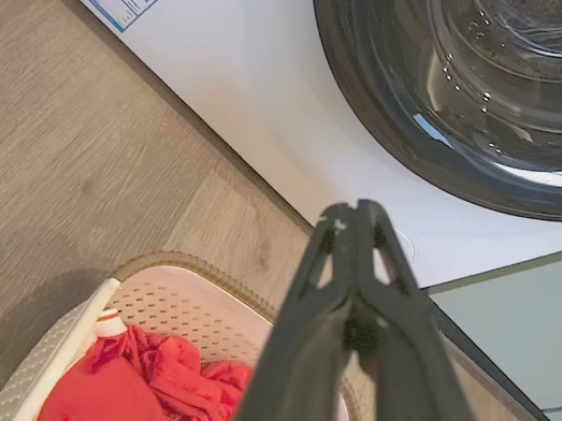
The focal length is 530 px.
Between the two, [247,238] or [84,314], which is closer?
[84,314]

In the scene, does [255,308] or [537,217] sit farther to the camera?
[537,217]

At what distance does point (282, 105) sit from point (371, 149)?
116 millimetres

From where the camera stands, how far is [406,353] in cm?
7.4

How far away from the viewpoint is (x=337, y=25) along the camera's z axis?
18.72 inches

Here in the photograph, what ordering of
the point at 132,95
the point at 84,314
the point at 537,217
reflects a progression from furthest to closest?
1. the point at 132,95
2. the point at 537,217
3. the point at 84,314

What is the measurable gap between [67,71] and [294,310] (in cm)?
59.3

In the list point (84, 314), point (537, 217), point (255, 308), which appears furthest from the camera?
point (537, 217)

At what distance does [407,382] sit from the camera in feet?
0.23

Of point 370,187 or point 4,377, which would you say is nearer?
point 4,377

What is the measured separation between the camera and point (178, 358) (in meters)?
0.52

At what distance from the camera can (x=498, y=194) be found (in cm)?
55.1

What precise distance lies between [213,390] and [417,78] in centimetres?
35.0

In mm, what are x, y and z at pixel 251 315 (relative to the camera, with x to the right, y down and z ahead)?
(-23, 91, 486)

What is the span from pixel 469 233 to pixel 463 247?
3.1cm

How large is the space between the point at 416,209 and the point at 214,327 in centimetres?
29.2

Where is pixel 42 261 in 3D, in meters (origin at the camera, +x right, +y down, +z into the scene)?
(-0.216, 0.045, 0.530)

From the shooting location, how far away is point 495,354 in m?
0.90

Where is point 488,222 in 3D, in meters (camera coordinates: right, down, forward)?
(0.260, 0.018, 0.638)

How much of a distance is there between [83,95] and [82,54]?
5.2cm

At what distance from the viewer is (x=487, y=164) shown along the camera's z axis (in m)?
0.54

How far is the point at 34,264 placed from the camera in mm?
524

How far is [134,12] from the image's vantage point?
589 millimetres
